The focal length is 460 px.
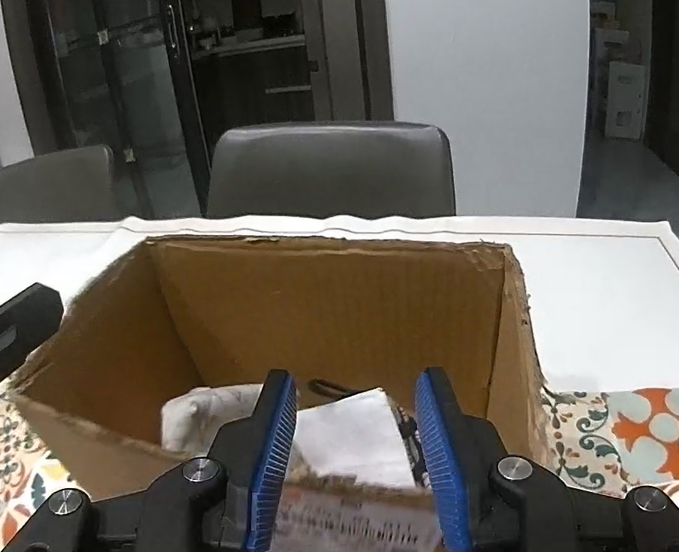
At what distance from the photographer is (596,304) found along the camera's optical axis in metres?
0.399

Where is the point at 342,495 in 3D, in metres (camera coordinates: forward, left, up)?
(0.129, -0.001, -0.066)

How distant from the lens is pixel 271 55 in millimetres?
3067

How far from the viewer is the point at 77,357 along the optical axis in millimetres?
223

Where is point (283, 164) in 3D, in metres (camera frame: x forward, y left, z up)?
(0.646, 0.080, 0.158)

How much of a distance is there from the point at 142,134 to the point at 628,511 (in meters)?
1.891

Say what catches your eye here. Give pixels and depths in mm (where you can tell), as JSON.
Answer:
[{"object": "white cloth", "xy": [352, 434], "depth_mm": 199}, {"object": "grey patterned cloth", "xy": [205, 411], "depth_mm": 225}, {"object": "open cardboard box", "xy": [513, 336]}]

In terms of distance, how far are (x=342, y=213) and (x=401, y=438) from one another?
1.527ft

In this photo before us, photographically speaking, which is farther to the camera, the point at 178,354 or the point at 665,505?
the point at 178,354

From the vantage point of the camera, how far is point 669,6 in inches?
80.55

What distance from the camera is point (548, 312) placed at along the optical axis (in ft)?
1.319

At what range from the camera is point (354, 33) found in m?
1.275

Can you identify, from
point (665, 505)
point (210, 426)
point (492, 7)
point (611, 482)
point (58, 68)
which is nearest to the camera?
point (665, 505)

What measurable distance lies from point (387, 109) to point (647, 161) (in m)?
2.293

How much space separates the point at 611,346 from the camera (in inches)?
13.86

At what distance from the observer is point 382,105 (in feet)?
4.274

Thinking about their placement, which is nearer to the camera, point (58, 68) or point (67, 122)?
point (58, 68)

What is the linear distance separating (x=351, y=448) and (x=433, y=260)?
0.105 meters
